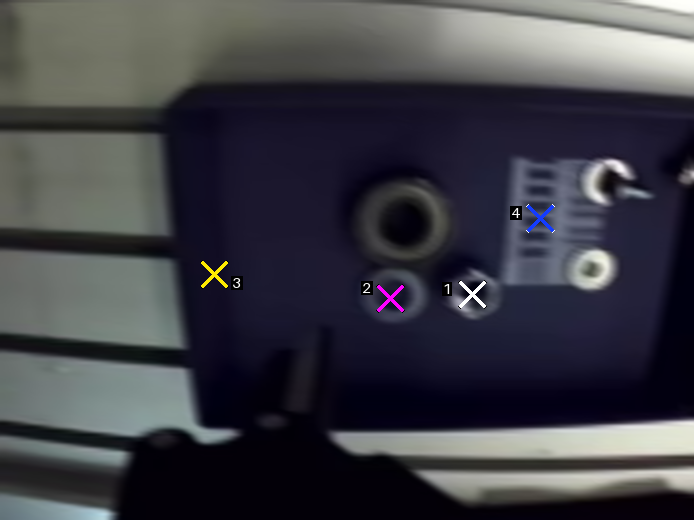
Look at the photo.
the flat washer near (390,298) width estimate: 2.3 centimetres.
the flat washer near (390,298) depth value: 27.3 centimetres.
